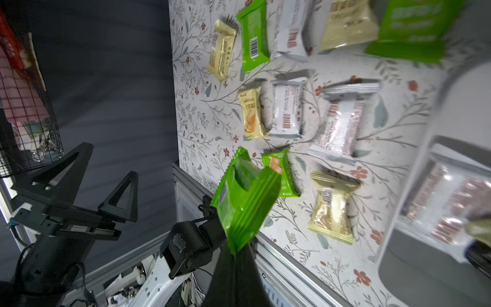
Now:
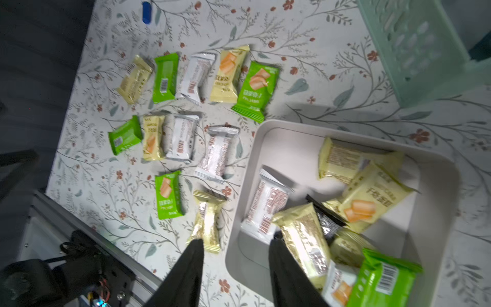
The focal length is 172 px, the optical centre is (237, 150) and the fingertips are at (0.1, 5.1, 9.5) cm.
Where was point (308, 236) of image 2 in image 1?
out of view
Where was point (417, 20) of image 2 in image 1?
out of view
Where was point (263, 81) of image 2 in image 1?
out of view
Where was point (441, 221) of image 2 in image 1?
out of view
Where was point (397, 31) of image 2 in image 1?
out of view
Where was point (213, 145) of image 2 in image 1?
[337, 115]
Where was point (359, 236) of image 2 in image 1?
out of view
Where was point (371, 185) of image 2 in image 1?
out of view
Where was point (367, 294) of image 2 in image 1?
out of view
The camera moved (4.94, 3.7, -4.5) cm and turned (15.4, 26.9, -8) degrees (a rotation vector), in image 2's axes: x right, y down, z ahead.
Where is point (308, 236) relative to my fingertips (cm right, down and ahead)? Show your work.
Same point in image 1: out of view, so can't triangulate
Depth by eye ~ 20.3 cm
Right of the camera ~ 8.4 cm
Down from the camera ~ 9.5 cm
Offset = (right, down, depth) - fingertips = (8.4, 9.5, 20.3) - (0.1, 5.1, 9.5) = (8.3, 4.4, 10.8) cm
Is that point where the fingertips would close? no
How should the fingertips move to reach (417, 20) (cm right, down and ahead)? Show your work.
Same point in image 1: out of view, so can't triangulate
Depth by eye ~ 14.8 cm
Right of the camera ~ 15.6 cm
Down from the camera ~ -10.4 cm
Offset = (right, down, depth) - fingertips = (15.6, -10.4, 14.8) - (0.1, 5.1, 9.5) = (15.5, -15.5, 5.3) cm
Is that point where the fingertips would close? no
